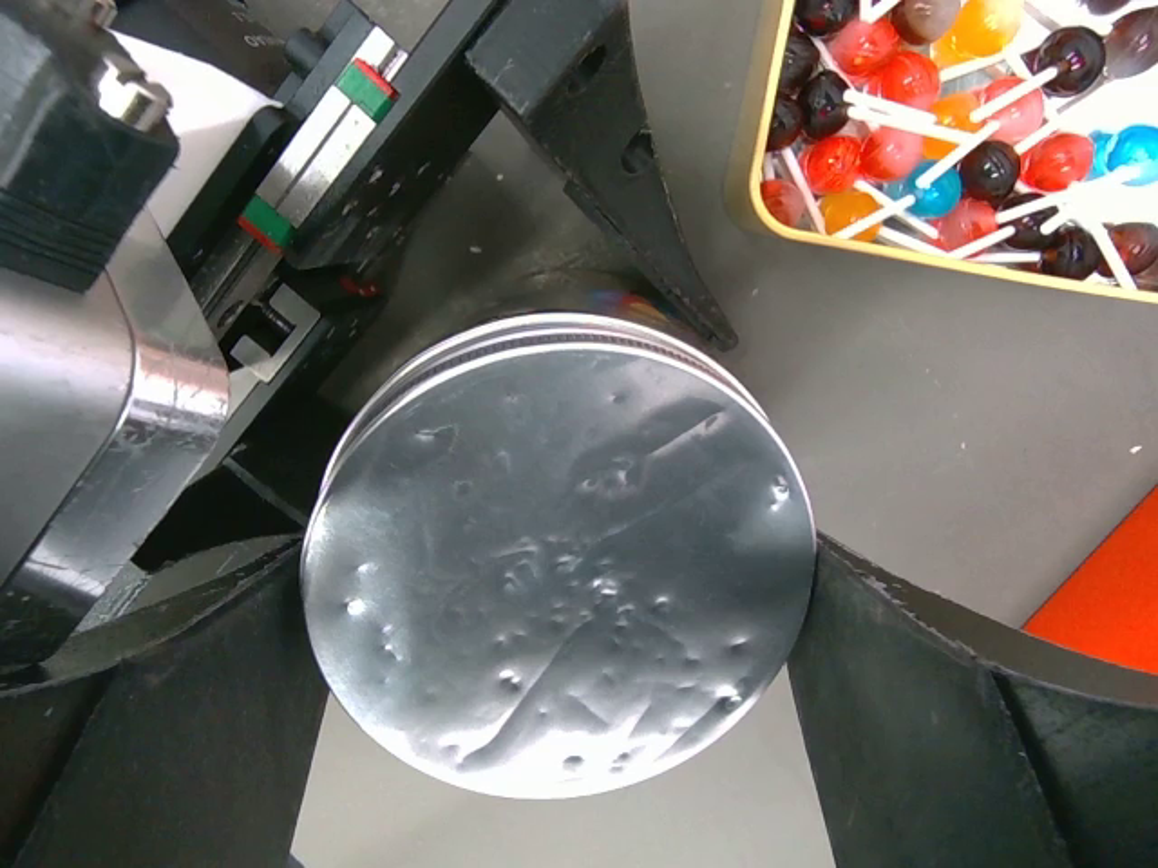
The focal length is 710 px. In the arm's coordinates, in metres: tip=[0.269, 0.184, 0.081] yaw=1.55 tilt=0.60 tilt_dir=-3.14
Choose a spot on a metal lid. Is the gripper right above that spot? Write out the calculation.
Metal lid: pixel (561, 541)
Where the gripper would land: (561, 536)
Gap right in the picture ≈ 0.002 m
Gap up in the picture ≈ 0.014 m
Picture right, in the arm's axes = (cos(yaw), sin(yaw)) = (cos(1.55), sin(1.55)) = (0.021, 1.000)
Picture up, in the arm's axes = (-sin(yaw), cos(yaw)) = (-1.000, 0.021)
Move = gap right · picture right + gap up · picture up = 0.002 · (0.021, 1.000) + 0.014 · (-1.000, 0.021) = (-0.014, 0.002) m
Target = tip + move = (0.269, 0.184) + (-0.014, 0.002) = (0.255, 0.186) m
Distance to move = √((-0.014)² + 0.002²) = 0.014 m
Lined up (within 0.02 m)? 0.014 < 0.02, so yes
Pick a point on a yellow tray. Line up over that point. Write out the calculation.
Yellow tray: pixel (746, 172)
Where the gripper would land: (561, 536)
Gap right in the picture ≈ 0.039 m
Gap up in the picture ≈ 0.075 m
Picture right, in the arm's axes = (cos(yaw), sin(yaw)) = (cos(1.55), sin(1.55)) = (0.021, 1.000)
Picture up, in the arm's axes = (-sin(yaw), cos(yaw)) = (-1.000, 0.021)
Move = gap right · picture right + gap up · picture up = 0.039 · (0.021, 1.000) + 0.075 · (-1.000, 0.021) = (-0.074, 0.041) m
Target = tip + move = (0.269, 0.184) + (-0.074, 0.041) = (0.195, 0.225) m
Distance to move = √((-0.074)² + 0.041²) = 0.085 m
Lined up to begin with (within 0.02 m)? 0.085 ≥ 0.02, so no
